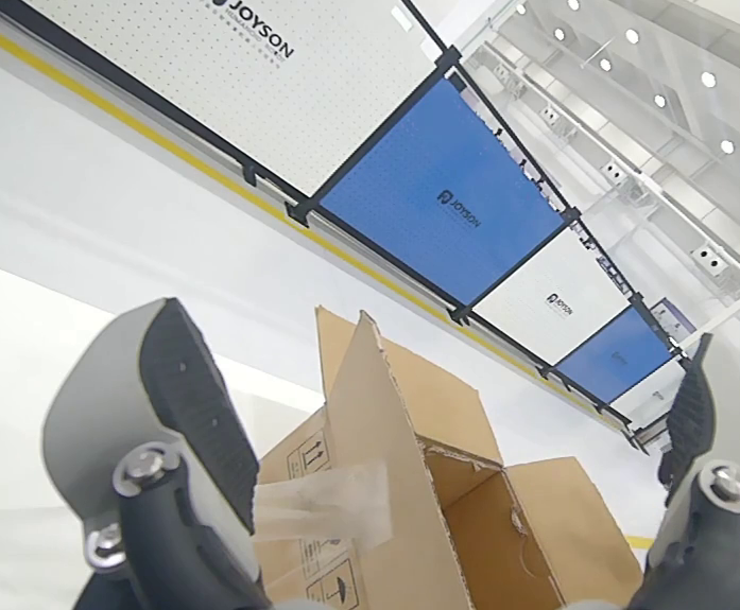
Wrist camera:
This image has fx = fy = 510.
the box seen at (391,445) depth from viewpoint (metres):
0.33
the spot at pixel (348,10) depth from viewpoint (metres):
2.20
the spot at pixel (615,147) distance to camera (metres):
6.69
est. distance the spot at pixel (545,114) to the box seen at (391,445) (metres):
7.47
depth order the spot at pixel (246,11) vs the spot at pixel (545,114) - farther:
spot at pixel (545,114)
